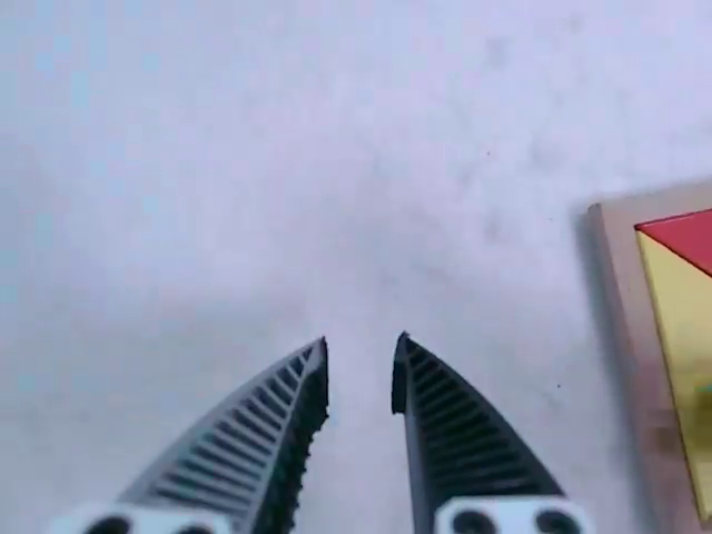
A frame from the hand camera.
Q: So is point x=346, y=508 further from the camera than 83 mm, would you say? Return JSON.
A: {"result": true}
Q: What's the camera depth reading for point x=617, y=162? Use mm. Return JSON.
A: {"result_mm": 168}
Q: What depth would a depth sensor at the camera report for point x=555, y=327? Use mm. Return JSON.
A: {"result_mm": 166}
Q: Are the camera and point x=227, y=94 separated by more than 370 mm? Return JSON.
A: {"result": false}
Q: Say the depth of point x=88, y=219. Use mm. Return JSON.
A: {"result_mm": 165}
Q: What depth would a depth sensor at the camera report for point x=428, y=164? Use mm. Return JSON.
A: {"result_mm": 167}
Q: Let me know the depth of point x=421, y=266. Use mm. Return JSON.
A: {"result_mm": 165}
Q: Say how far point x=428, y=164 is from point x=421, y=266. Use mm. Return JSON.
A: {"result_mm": 34}
